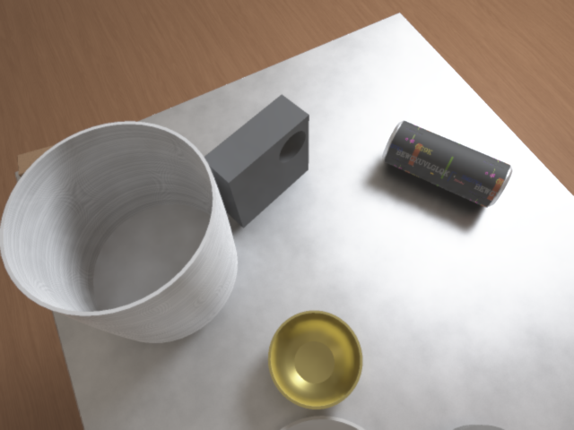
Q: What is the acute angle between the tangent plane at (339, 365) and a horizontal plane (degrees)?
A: 33 degrees.
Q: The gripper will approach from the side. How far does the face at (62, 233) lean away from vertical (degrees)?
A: 2 degrees.
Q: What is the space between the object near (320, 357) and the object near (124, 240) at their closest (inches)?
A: 2.6 in.
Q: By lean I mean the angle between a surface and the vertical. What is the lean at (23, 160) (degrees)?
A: 90 degrees.
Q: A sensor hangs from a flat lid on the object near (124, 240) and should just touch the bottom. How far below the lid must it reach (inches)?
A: 5.8 in.
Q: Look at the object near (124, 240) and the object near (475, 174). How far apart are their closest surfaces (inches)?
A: 7.7 in.
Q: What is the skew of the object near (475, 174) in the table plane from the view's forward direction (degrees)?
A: 55 degrees.
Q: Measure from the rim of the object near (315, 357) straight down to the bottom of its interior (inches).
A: 1.3 in.
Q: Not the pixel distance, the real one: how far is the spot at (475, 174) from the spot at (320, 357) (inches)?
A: 10.0 in.
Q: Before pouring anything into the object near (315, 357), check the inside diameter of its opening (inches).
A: 3.2 in.
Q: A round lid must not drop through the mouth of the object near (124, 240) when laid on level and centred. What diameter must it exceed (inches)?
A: 6.6 in.
